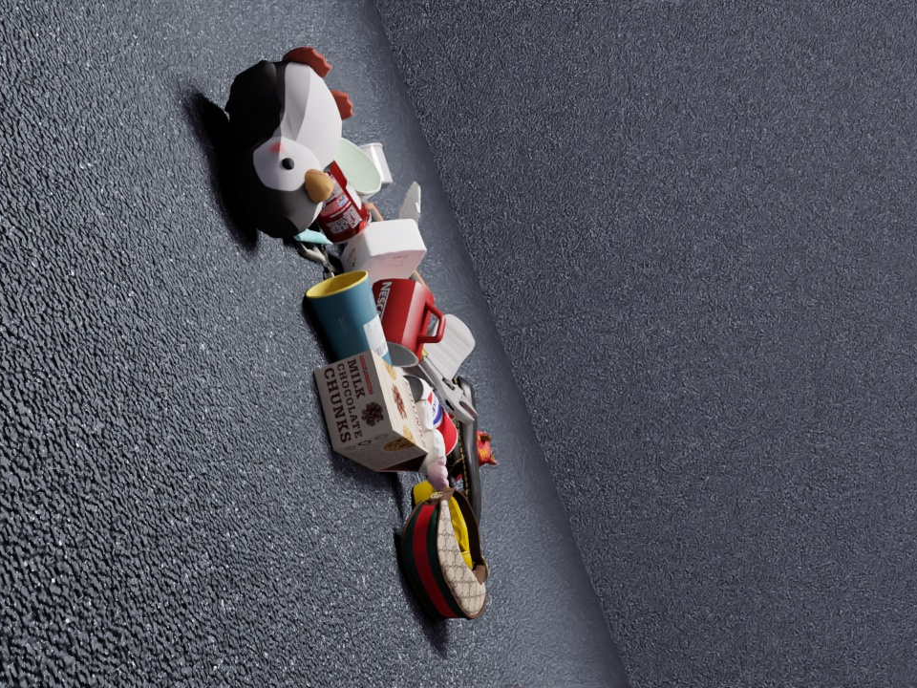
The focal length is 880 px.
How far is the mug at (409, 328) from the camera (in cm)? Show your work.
Edges: (387, 279), (411, 366)
True size ≈ 12.3 cm
Size in the image = √((411 − 387)² + (366 − 279)²) = 90 px
Distance = focal length × true size ÷ size in the image = 880 × 12.3 ÷ 90 = 120.3 cm
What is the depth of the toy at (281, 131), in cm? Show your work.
Edges: (291, 50), (291, 237)
True size ≈ 20.1 cm
Size in the image = 237 − 50 = 187 px
Distance = focal length × true size ÷ size in the image = 880 × 20.1 ÷ 187 = 94.6 cm
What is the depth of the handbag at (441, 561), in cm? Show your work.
Edges: (433, 492), (460, 618)
True size ≈ 15.8 cm
Size in the image = √((460 − 433)² + (618 − 492)²) = 129 px
Distance = focal length × true size ÷ size in the image = 880 × 15.8 ÷ 129 = 107.8 cm
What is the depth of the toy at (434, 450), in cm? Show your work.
Edges: (428, 401), (437, 491)
True size ≈ 11.5 cm
Size in the image = √((437 − 428)² + (491 − 401)²) = 90 px
Distance = focal length × true size ÷ size in the image = 880 × 11.5 ÷ 90 = 112.4 cm
